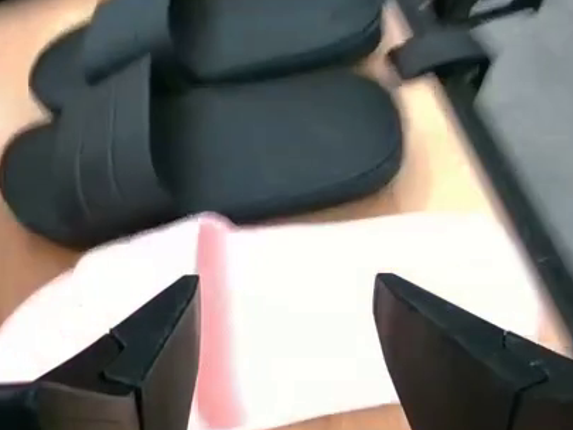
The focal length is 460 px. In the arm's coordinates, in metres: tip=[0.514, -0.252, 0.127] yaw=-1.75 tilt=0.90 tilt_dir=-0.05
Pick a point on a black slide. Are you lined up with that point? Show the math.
Black slide: pixel (279, 147)
Spot straight below the gripper: (308, 372)
Offset right in the image ≈ -0.007 m
Offset up in the image ≈ 0.120 m
Image right, in the arm's axes = (cos(yaw), sin(yaw)) = (cos(-1.75), sin(-1.75)) = (-0.178, -0.984)
Image up, in the arm's axes = (-sin(yaw), cos(yaw)) = (0.984, -0.178)
Move = offset right · image right + offset up · image up = -0.007 · (-0.178, -0.984) + 0.120 · (0.984, -0.178) = (0.119, -0.014) m
New position = tip + move = (0.514, -0.252) + (0.119, -0.014) = (0.633, -0.266) m
Distance to move = √(0.119² + (-0.014)²) = 0.120 m
Lined up (within 0.02 m)? 0.120 ≥ 0.02, so no
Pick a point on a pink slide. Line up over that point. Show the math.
Pink slide: pixel (292, 362)
Spot straight below the gripper: (308, 372)
Offset right in the image ≈ -0.006 m
Offset up in the image ≈ 0.005 m
Image right, in the arm's axes = (cos(yaw), sin(yaw)) = (cos(-1.75), sin(-1.75)) = (-0.178, -0.984)
Image up, in the arm's axes = (-sin(yaw), cos(yaw)) = (0.984, -0.178)
Move = offset right · image right + offset up · image up = -0.006 · (-0.178, -0.984) + 0.005 · (0.984, -0.178) = (0.006, 0.005) m
New position = tip + move = (0.514, -0.252) + (0.006, 0.005) = (0.520, -0.247) m
Distance to move = √(0.006² + 0.005²) = 0.008 m
Lined up before the move (within 0.02 m)? 0.008 < 0.02, so yes
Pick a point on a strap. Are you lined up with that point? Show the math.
Strap: pixel (103, 171)
Spot straight below the gripper: (308, 372)
Offset right in the image ≈ -0.104 m
Offset up in the image ≈ 0.108 m
Image right, in the arm's axes = (cos(yaw), sin(yaw)) = (cos(-1.75), sin(-1.75)) = (-0.178, -0.984)
Image up, in the arm's axes = (-sin(yaw), cos(yaw)) = (0.984, -0.178)
Move = offset right · image right + offset up · image up = -0.104 · (-0.178, -0.984) + 0.108 · (0.984, -0.178) = (0.125, 0.083) m
New position = tip + move = (0.514, -0.252) + (0.125, 0.083) = (0.639, -0.169) m
Distance to move = √(0.125² + 0.083²) = 0.150 m
Lined up (within 0.02 m)? 0.150 ≥ 0.02, so no
